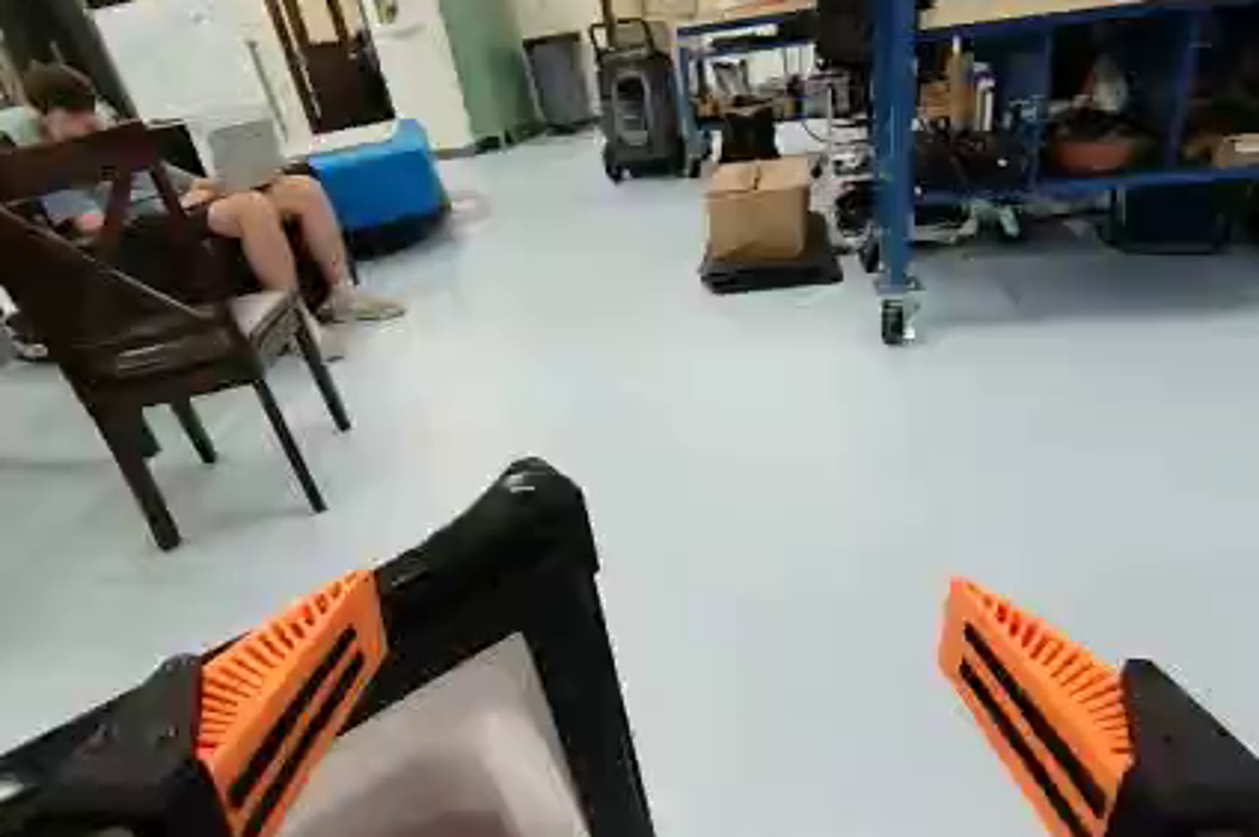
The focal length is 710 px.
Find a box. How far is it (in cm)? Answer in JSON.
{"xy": [755, 197], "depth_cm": 275.4}
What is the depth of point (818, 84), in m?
3.93
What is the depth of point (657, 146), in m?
4.62
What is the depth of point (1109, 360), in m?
1.90
